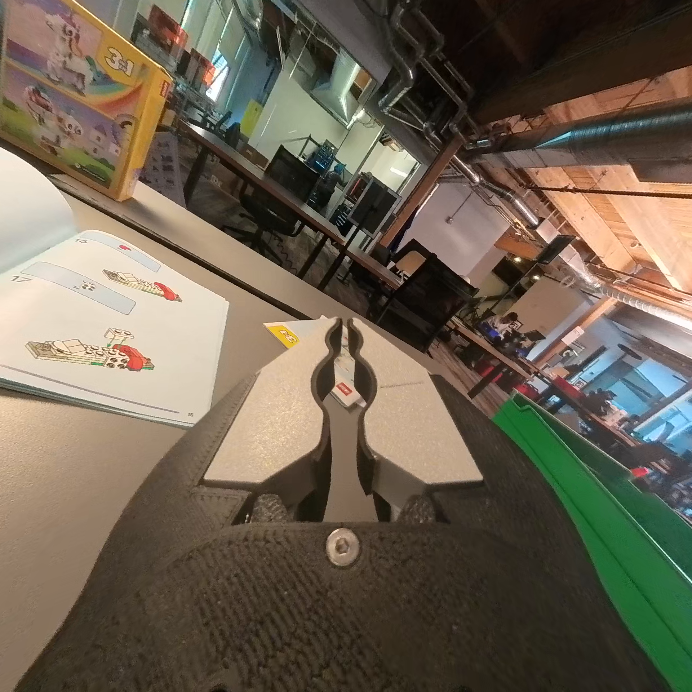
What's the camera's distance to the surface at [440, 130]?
I'd say 457.6 cm.
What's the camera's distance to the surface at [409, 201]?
I'd say 473.9 cm.
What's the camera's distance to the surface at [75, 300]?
I'd say 18.1 cm.
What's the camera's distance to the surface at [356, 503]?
I'd say 19.7 cm.
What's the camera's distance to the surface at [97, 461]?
I'd say 12.7 cm.
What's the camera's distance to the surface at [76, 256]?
I'd say 20.6 cm.
